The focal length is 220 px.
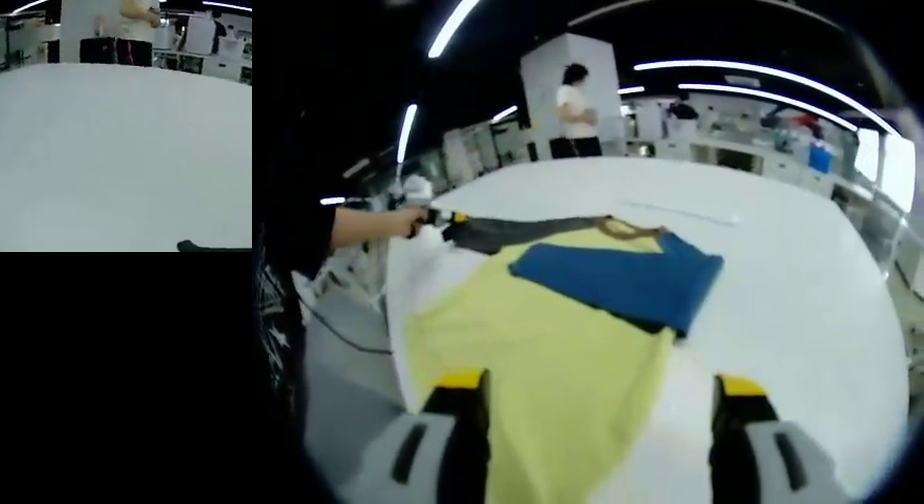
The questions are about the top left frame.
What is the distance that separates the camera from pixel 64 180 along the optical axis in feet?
0.827

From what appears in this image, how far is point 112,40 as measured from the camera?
91.58 inches

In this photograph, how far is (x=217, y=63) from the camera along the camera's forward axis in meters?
2.000

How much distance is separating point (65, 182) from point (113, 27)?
2.429 metres

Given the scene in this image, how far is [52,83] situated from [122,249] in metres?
0.711

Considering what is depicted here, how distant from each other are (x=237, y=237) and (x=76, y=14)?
2.905 metres

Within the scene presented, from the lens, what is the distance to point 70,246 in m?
0.165

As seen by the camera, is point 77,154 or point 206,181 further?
point 77,154

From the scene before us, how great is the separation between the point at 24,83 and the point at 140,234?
84.7cm

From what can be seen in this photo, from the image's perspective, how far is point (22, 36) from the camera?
14.531 feet

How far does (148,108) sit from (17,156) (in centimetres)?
29.0

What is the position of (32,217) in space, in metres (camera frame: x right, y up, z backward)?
(-0.103, -0.086, -0.197)

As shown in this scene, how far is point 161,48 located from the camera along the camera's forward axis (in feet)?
7.711

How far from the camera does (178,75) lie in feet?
2.835

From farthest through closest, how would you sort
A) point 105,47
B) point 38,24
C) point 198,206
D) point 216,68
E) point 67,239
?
point 38,24
point 105,47
point 216,68
point 198,206
point 67,239

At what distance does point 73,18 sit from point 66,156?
107.52 inches

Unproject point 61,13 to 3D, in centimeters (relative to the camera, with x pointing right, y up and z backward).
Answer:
(-96.6, 152.3, -258.4)

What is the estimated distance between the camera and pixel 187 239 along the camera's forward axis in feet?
0.542

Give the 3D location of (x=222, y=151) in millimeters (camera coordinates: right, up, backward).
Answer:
(146, -37, -303)

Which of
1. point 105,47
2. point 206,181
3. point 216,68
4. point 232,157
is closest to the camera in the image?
point 206,181

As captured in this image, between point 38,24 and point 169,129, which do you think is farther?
point 38,24

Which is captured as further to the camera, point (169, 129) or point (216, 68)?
point (216, 68)

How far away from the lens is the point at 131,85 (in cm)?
67.6
